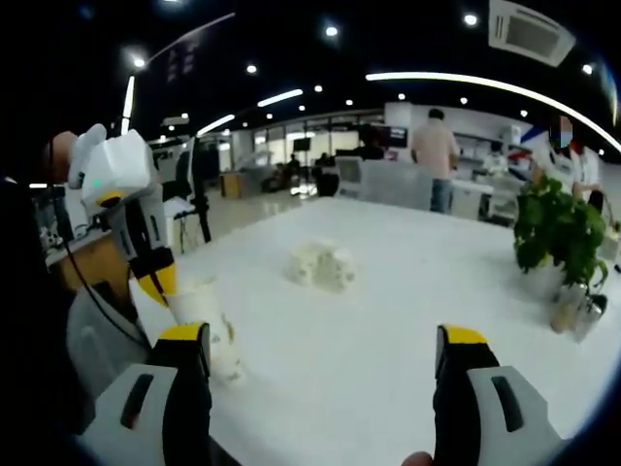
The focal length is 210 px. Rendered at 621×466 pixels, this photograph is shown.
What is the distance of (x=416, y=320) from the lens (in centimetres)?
33.6

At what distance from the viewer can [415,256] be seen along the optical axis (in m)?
0.57

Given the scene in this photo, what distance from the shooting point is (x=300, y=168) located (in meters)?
5.53

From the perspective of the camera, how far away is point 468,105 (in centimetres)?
309.0

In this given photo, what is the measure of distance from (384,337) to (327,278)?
183mm

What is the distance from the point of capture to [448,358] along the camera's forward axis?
0.07 m

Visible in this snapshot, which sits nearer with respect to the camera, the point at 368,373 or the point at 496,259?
the point at 368,373

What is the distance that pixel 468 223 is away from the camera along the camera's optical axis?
0.83 meters

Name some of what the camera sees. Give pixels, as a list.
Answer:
- potted green plant (558, 228)

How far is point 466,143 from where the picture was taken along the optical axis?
3443 millimetres

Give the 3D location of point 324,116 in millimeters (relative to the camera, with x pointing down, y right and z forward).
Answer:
(-3405, 124, 5128)

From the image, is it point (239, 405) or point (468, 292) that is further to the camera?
point (468, 292)

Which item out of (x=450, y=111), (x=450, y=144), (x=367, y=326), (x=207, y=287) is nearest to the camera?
(x=207, y=287)

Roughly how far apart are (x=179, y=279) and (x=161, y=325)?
0.19m

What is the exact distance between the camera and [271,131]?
5378 millimetres

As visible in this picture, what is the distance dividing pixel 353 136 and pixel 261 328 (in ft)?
18.28

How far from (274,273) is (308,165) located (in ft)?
17.31

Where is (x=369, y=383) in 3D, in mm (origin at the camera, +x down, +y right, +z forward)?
(207, 69, 230)
